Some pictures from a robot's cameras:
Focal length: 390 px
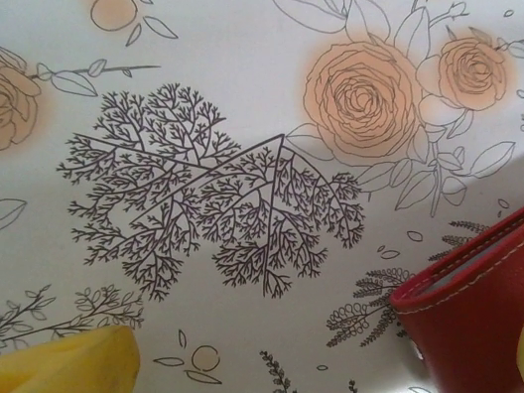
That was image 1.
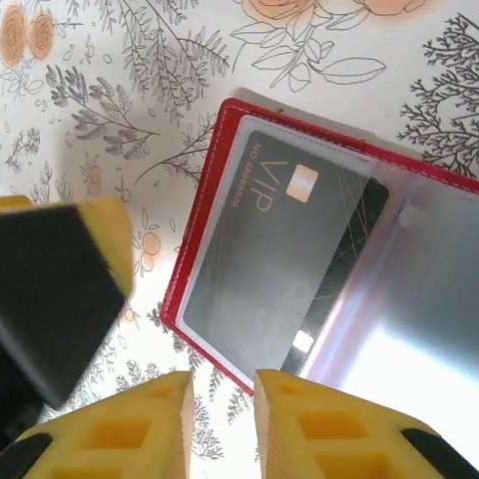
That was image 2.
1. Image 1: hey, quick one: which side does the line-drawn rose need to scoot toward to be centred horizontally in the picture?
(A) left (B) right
A
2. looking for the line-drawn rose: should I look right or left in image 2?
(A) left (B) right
A
